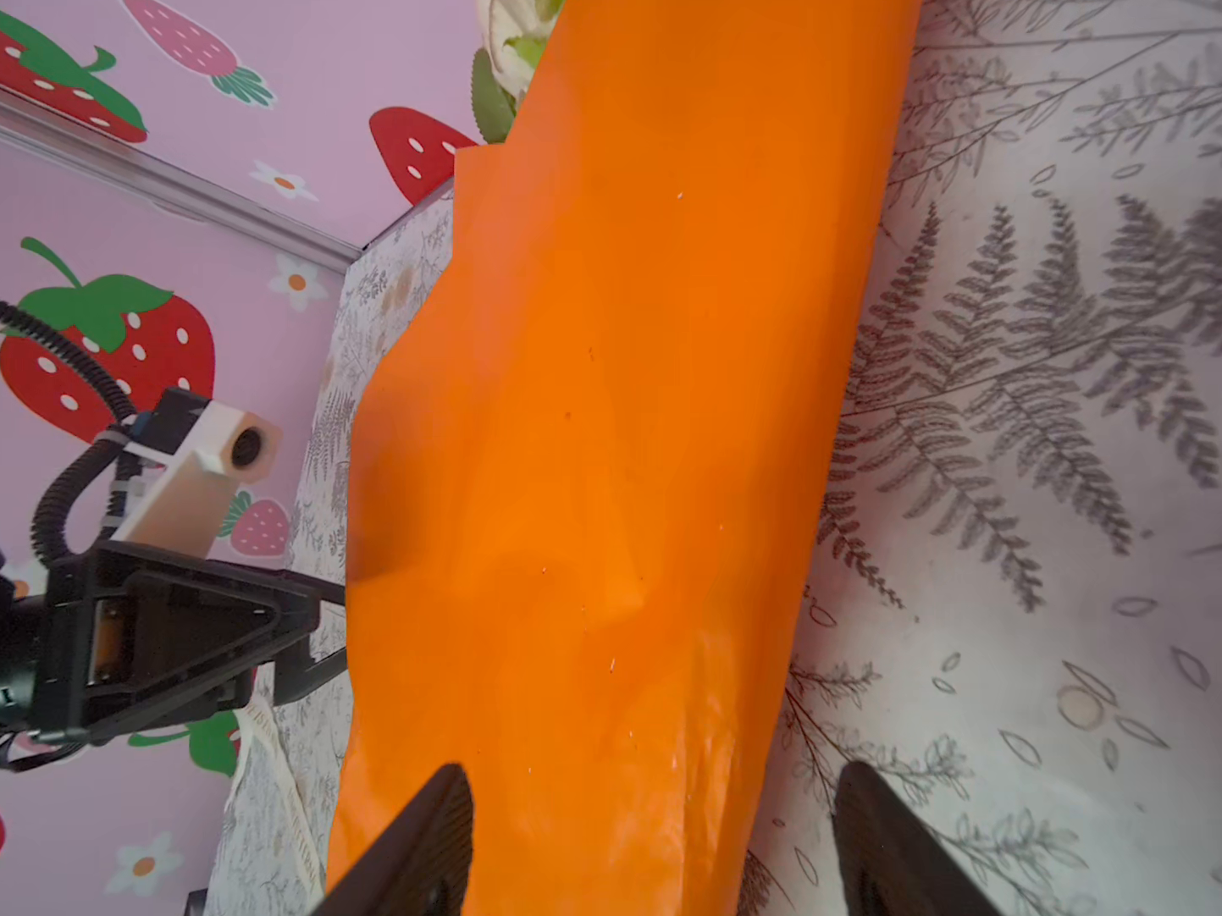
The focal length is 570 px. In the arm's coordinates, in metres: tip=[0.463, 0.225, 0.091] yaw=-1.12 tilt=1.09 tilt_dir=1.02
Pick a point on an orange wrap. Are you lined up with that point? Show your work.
Orange wrap: pixel (592, 438)
Where the gripper would land, going straight down: (860, 767)
Offset right in the picture ≈ -0.043 m
Offset up in the picture ≈ 0.081 m
Picture right, in the arm's axes = (cos(yaw), sin(yaw)) = (cos(-1.12), sin(-1.12)) = (0.436, -0.900)
Picture up, in the arm's axes = (-sin(yaw), cos(yaw)) = (0.900, 0.436)
Move = offset right × picture right + offset up × picture up = -0.043 × (0.436, -0.900) + 0.081 × (0.900, 0.436) = (0.054, 0.074) m
Target = tip + move = (0.463, 0.225) + (0.054, 0.074) = (0.517, 0.299) m
Length of the move = √(0.054² + 0.074²) = 0.092 m
Lined up (within 0.02 m)? 0.092 ≥ 0.02, so no
